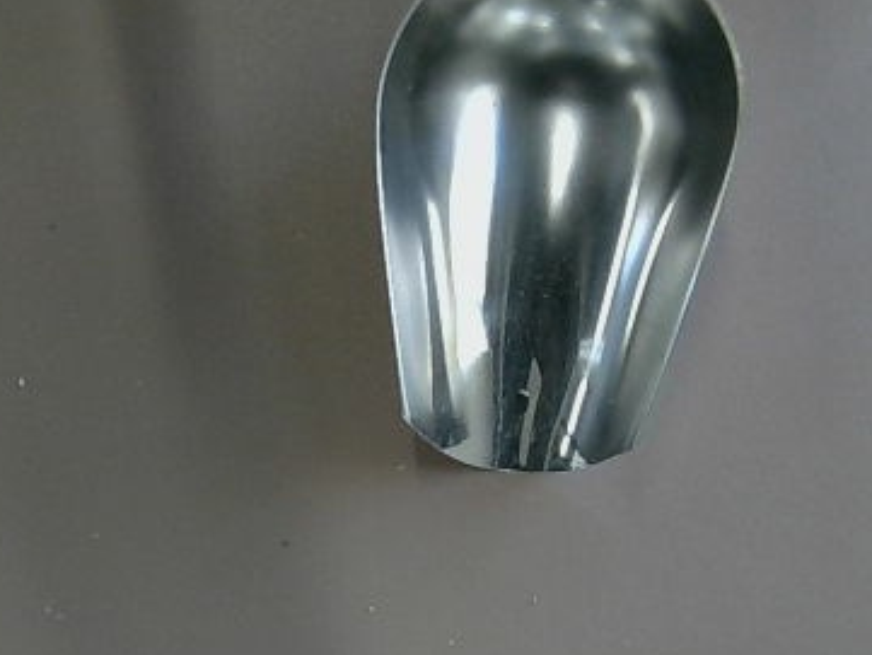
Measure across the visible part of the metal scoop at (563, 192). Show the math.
Physical size: about 9.3 cm
Opposite edges: (380, 192), (721, 192)
Apparent size = 721 - 380 = 341 px
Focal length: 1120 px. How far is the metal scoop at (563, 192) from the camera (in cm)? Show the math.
Depth = focal length * physical size / apparent size = 1120 * 9.3 / 341 = 30.5 cm
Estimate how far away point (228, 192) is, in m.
0.34
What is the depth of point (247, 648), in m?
0.35
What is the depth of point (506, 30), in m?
0.30
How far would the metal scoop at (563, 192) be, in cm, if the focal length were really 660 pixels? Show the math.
Depth = focal length * physical size / apparent size = 660 * 9.3 / 341 = 18.0 cm
